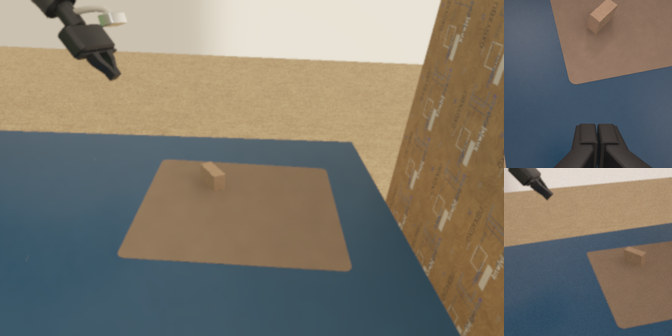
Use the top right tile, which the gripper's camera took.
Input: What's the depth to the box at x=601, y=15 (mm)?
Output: 323 millimetres.
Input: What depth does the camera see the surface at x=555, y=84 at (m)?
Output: 0.301 metres.
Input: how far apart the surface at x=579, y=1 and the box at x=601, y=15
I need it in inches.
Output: 3.4 inches.
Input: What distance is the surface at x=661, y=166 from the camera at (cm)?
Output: 28.6 centimetres.
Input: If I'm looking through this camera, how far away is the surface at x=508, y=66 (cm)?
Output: 29.6 centimetres.
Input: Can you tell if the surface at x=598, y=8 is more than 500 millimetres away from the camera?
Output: No.
